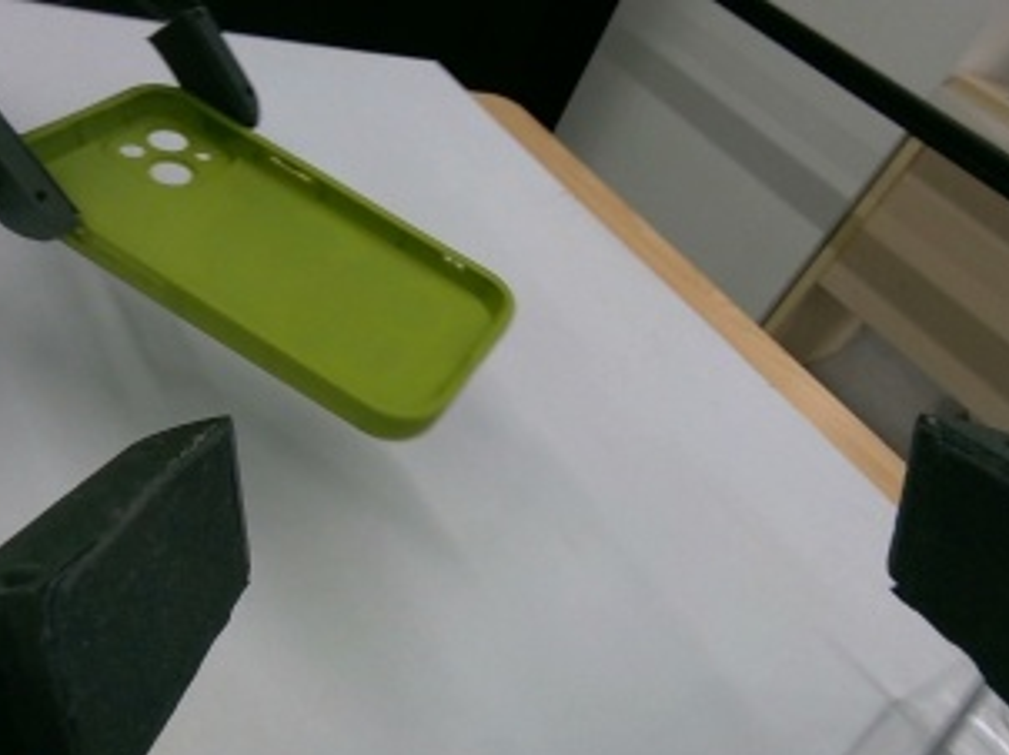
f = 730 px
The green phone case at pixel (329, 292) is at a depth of 0.23 m.
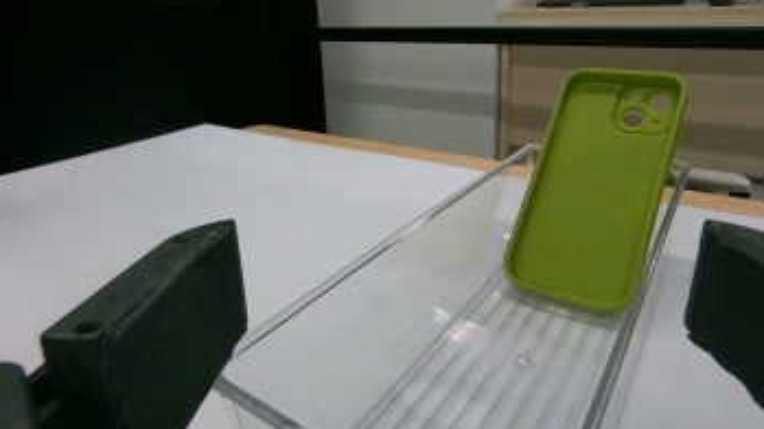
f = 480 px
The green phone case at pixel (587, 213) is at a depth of 0.28 m.
